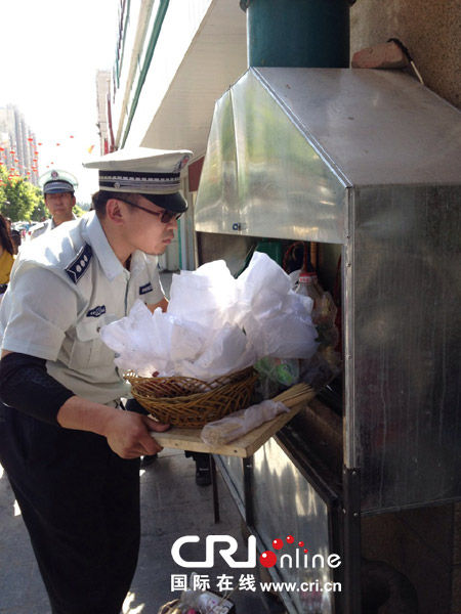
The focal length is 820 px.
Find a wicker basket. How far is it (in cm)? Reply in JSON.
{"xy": [193, 397], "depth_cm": 180.2}
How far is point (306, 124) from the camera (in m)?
1.759
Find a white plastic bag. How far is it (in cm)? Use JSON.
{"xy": [216, 323], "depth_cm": 190.4}
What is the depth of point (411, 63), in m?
2.087
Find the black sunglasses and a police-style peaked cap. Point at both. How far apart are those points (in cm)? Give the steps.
Black sunglasses: pixel (160, 214), depth ≈ 212.1 cm
Police-style peaked cap: pixel (144, 174), depth ≈ 210.2 cm
Offset in the image plane ≈ 10.7 cm
Depth offset = 212.1 - 210.2 = 1.9 cm
Total distance = √(offset in the image plane² + depth offset²) = √(10.7² + 1.9²) = 10.9 cm
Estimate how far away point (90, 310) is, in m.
2.141
